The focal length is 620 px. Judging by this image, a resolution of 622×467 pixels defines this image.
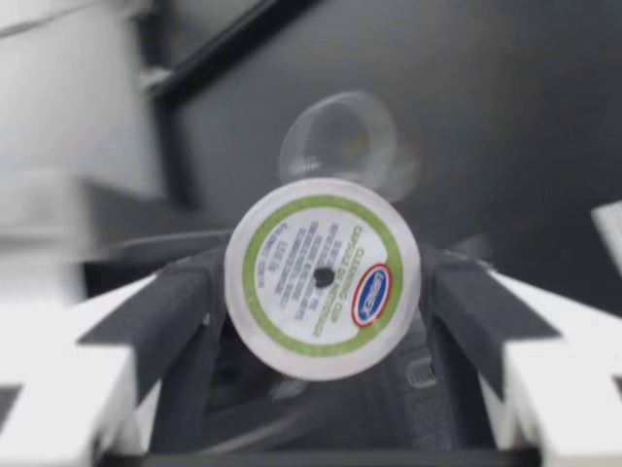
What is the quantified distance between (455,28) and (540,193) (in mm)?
159

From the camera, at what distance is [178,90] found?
728 mm

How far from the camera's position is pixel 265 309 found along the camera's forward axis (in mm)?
122

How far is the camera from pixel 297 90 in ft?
1.989

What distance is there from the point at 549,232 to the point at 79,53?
72.5cm

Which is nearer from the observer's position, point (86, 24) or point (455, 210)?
point (455, 210)

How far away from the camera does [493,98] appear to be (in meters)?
0.476

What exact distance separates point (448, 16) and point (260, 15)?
21.8cm

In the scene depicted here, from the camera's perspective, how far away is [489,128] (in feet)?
1.556

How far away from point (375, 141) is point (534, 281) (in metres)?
0.185

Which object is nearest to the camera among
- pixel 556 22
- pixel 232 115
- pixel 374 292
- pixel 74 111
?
pixel 374 292

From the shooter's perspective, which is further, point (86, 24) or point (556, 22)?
point (86, 24)

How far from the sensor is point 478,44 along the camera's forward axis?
0.490 metres

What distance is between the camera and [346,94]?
1.861 feet

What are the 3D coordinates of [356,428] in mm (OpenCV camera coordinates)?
(21, 162, 506)

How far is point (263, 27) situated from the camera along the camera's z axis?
0.644 m

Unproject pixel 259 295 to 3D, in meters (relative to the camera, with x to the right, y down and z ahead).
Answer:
(-0.014, 0.013, 0.122)

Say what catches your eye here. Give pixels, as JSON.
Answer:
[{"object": "capsule", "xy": [323, 277]}]
